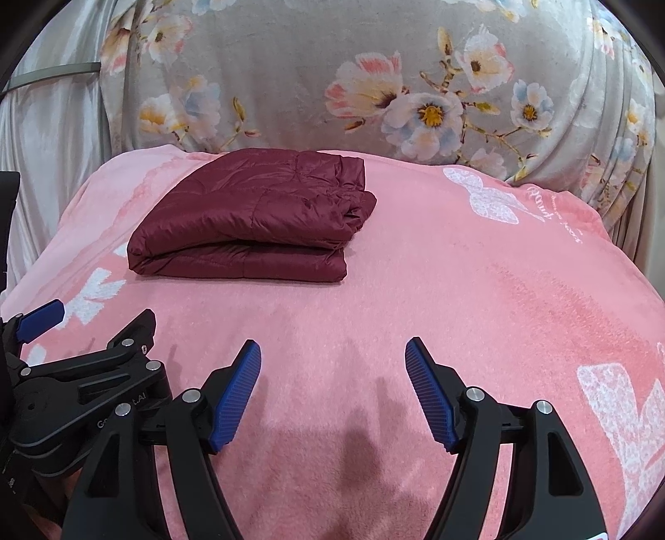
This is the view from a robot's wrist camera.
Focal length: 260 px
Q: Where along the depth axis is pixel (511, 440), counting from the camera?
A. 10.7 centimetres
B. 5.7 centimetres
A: B
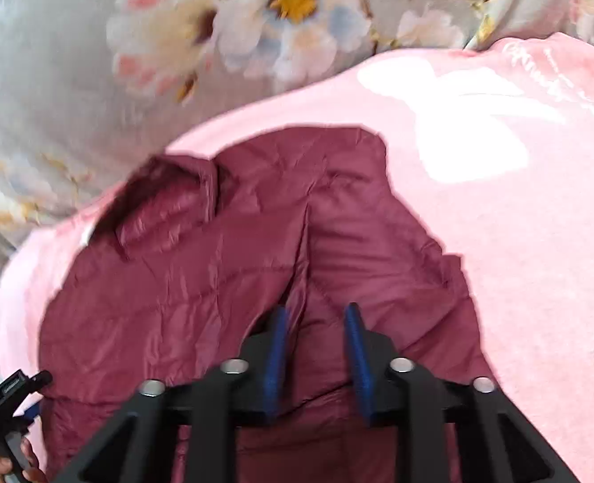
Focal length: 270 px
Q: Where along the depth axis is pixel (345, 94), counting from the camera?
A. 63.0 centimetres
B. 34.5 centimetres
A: B
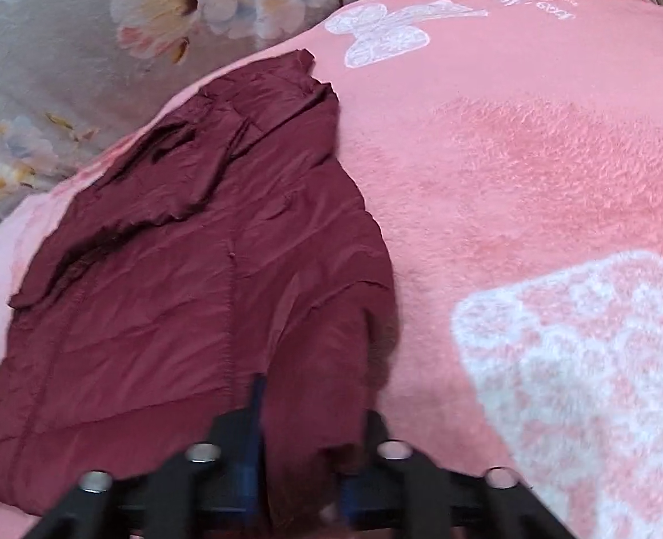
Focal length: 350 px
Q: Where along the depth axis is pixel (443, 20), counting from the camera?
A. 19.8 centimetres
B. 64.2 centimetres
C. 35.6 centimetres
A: C
